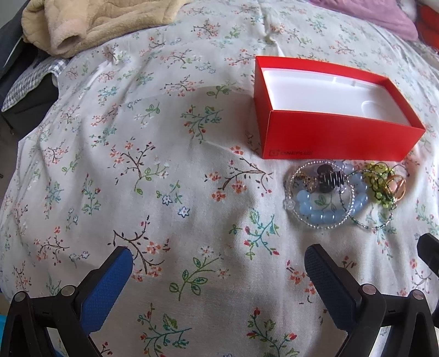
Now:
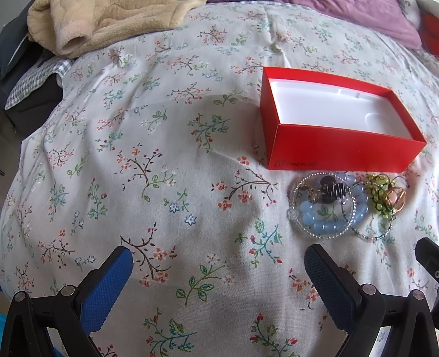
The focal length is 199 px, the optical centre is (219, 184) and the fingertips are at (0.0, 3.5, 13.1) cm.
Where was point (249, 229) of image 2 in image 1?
[243, 220]
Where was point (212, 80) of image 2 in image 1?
[205, 73]
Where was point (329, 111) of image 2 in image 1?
[324, 99]
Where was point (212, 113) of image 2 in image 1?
[205, 104]
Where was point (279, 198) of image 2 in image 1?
[275, 188]
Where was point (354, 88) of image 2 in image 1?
[350, 76]
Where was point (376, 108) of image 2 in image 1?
[372, 96]
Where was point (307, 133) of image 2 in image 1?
[301, 119]
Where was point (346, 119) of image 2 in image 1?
[342, 107]
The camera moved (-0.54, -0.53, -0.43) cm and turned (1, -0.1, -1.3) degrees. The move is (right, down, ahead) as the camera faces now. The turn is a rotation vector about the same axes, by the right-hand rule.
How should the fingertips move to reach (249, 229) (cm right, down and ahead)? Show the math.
In image 1: (243, 220)
Lens distortion: small
Without the rotation = (243, 220) rotated by (-1, 0.1, 1.3) degrees = (243, 224)
Disparity in x = 243 - 249 = -6 px, too small to triangulate
Estimated depth ≈ 15.6 cm
Right of the camera = (x - centre x) * depth / focal length = (249 - 219) * 15.6 / 199 = 2.4 cm
Down from the camera = (y - centre y) * depth / focal length = (229 - 184) * 15.6 / 199 = 3.5 cm
From the fingertips = (right, down, depth) - fingertips = (2.4, 3.5, 15.6) - (0.0, 3.5, 13.1) = (2.4, 0.0, 2.5) cm
Between the fingers? no
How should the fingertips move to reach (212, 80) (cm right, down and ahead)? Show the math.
In image 1: (205, 73)
Lens distortion: too large to triangulate
Estimated depth ≈ 24.9 cm
Right of the camera ≈ -1.0 cm
Down from the camera ≈ -14.3 cm
From the fingertips = (right, down, depth) - fingertips = (-1.0, -14.3, 24.9) - (0.0, 3.5, 13.1) = (-1.0, -17.8, 11.8) cm
Between the fingers? no
